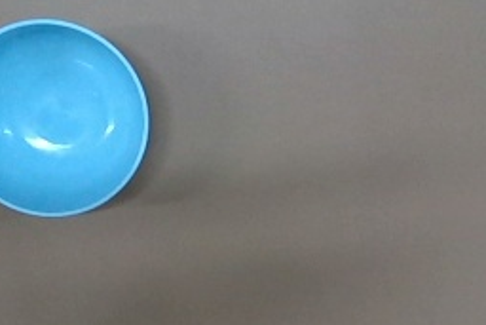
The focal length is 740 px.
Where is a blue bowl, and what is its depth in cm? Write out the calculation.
Pixel: (46, 103)
Edges: (48, 19), (48, 215)
Span in the image = 215 - 19 = 196 px
Actual span ~ 13.4 cm
Depth = focal length * actual span / span in the image = 740 * 13.4 / 196 = 50.6 cm
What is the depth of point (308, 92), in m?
0.55
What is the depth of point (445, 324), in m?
0.60
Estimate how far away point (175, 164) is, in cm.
56.1
